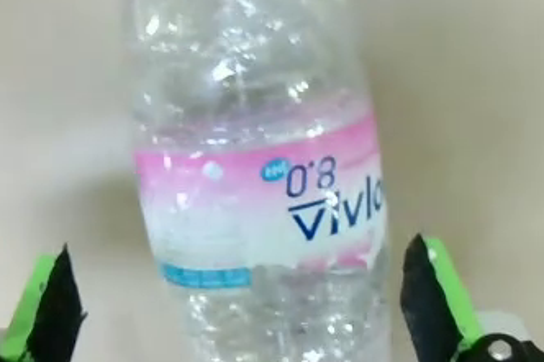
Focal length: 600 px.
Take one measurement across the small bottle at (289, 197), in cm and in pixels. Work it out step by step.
Physical size ≈ 5.3 cm
Endpoints: (142, 213), (381, 188)
Apparent size = √((381 - 142)² + (213 - 188)²) = 240 px
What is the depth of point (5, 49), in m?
0.165
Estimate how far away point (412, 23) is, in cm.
15.1
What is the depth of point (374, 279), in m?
0.135
